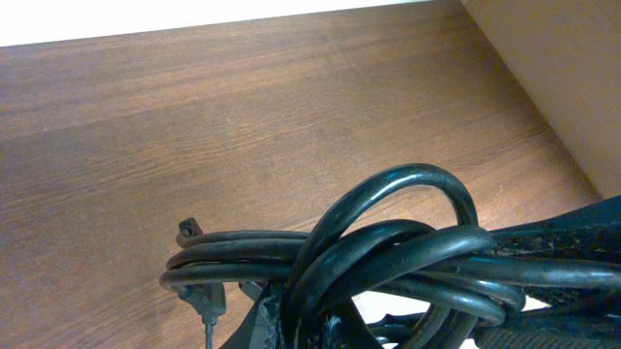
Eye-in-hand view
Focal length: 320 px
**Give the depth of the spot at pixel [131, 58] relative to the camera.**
~0.485 m.

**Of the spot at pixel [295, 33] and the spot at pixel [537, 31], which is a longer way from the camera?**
The spot at pixel [537, 31].

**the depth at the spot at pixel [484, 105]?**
~0.697 m.

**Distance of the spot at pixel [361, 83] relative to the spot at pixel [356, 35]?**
~0.126 m.

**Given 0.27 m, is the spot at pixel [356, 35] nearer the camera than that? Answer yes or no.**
No.

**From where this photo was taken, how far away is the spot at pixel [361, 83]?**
~0.609 m.

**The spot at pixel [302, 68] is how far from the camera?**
~0.580 m.

